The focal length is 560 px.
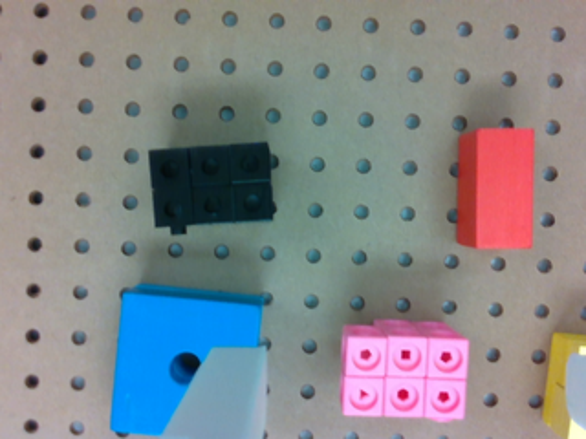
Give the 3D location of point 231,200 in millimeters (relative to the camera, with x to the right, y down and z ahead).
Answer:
(-30, -9, 269)

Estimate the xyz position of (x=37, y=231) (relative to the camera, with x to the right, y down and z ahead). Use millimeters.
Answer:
(-140, 7, 308)

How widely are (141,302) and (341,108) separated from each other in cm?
14.6

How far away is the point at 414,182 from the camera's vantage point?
308mm

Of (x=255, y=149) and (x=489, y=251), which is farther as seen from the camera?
(x=489, y=251)

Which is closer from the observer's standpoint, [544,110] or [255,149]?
[255,149]

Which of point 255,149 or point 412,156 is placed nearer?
point 255,149

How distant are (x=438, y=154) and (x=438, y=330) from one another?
94mm

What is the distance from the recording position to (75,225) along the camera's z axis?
30.8 cm

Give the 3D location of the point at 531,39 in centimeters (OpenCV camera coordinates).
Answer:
(12.8, -9.7, 30.6)

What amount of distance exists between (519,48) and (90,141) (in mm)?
238

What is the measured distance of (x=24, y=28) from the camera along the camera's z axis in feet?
1.001

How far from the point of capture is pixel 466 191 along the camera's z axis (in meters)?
0.295

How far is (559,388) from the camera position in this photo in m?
0.302

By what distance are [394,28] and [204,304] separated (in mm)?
178

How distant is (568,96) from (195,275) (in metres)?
0.226

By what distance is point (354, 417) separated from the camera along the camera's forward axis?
12.35 inches

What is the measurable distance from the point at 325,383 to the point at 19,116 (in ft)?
0.727

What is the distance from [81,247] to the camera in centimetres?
31.2

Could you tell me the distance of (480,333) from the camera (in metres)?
0.312

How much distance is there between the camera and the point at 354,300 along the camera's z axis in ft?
1.028
